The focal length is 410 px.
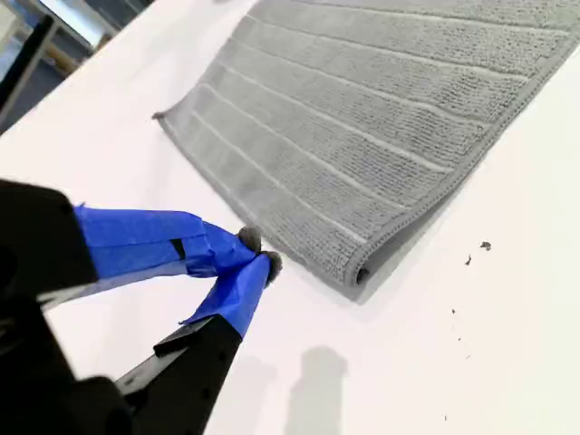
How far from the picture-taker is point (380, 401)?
0.160 metres

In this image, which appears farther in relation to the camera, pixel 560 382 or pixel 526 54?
pixel 526 54

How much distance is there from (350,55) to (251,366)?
0.193 metres

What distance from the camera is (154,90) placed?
0.423 meters

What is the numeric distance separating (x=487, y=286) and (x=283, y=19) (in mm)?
268

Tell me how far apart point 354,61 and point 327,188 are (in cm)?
9.0

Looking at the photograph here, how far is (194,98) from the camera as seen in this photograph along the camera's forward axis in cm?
36.3

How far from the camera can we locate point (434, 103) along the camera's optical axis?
0.204m

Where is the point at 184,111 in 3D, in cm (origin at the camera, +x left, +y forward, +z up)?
(9.6, 36.4, 9.4)

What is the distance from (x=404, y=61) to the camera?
0.749 feet

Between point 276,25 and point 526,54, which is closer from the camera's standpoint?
point 526,54

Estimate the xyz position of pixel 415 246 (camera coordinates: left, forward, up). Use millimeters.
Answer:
(-53, 178, -13)

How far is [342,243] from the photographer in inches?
7.62

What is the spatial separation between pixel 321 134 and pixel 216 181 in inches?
3.38

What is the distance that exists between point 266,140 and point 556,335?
194 mm

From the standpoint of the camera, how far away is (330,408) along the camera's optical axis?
170 millimetres

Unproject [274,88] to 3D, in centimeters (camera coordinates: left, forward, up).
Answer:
(1.4, 29.7, 9.3)

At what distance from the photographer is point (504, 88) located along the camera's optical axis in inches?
7.26

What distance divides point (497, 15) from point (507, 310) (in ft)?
0.482

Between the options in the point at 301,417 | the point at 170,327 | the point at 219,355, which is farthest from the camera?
the point at 170,327

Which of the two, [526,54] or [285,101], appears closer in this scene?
[526,54]

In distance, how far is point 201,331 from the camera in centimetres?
9.5

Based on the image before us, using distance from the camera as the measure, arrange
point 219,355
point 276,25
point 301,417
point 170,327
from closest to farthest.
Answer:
point 219,355 < point 301,417 < point 170,327 < point 276,25
